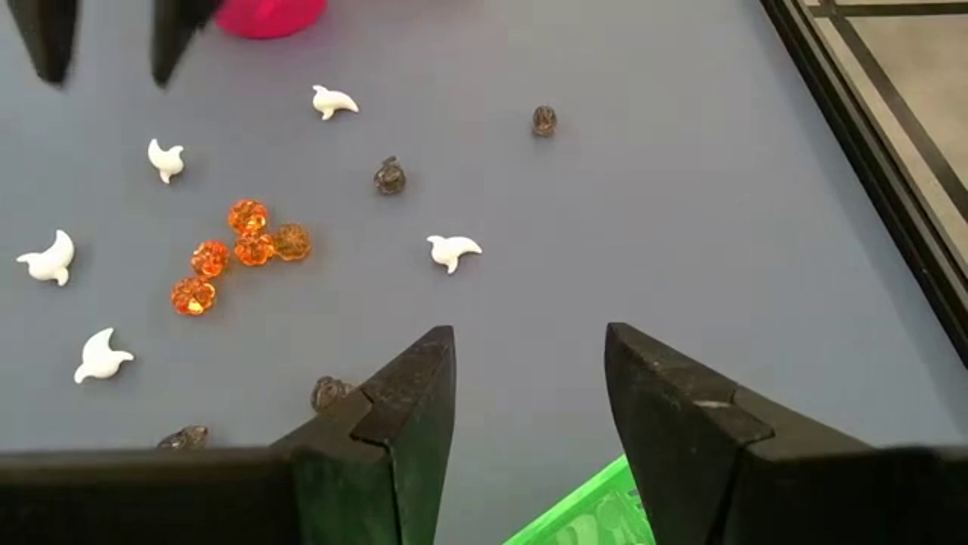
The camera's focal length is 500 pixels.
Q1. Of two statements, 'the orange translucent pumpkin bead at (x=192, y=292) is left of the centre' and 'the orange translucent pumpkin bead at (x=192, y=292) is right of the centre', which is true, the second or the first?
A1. The first.

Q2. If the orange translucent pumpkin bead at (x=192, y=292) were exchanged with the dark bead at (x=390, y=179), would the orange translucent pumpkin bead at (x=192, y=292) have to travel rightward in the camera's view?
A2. Yes.

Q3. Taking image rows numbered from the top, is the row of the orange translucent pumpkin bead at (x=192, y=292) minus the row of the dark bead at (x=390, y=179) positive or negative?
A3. Positive.

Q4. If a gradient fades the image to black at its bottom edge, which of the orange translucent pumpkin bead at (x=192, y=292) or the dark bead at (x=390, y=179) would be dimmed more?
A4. The orange translucent pumpkin bead.

